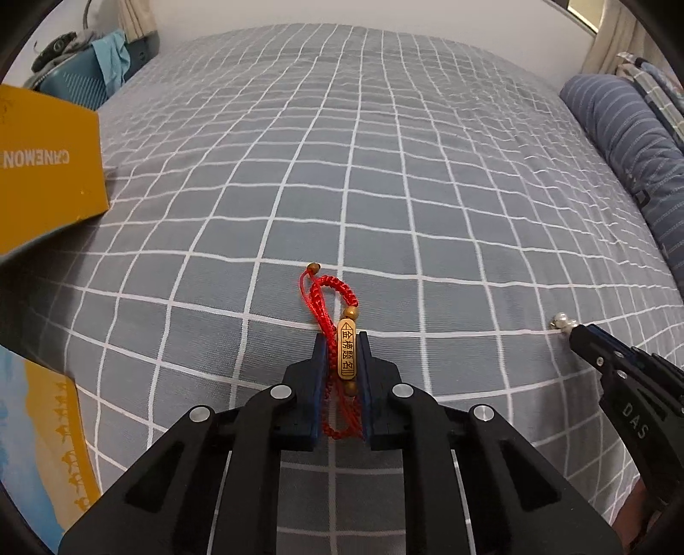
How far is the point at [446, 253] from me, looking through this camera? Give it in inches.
6.7 inches
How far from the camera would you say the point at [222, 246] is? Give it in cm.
15.9 centimeters
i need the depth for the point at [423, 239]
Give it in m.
0.175 meters
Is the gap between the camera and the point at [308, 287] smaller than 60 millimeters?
no
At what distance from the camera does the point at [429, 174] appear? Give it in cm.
22.0 centimeters
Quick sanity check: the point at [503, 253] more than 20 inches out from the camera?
no
